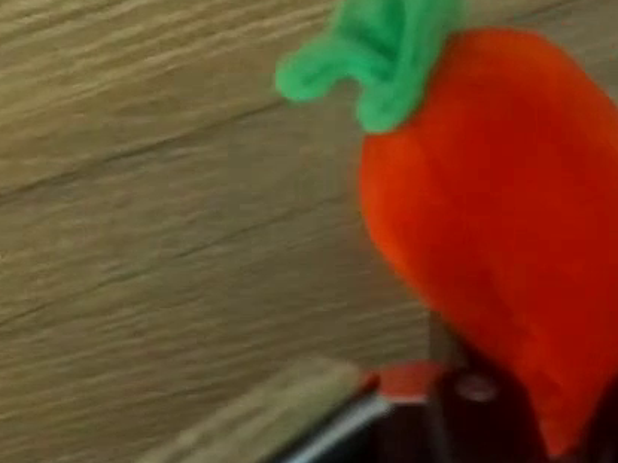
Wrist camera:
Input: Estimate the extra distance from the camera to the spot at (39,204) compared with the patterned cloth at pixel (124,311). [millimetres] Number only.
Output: patterned cloth not visible
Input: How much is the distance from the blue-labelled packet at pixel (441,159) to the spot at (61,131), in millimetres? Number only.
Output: no blue-labelled packet in view
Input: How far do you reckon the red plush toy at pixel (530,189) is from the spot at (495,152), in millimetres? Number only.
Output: 7
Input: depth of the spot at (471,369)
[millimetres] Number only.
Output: 134
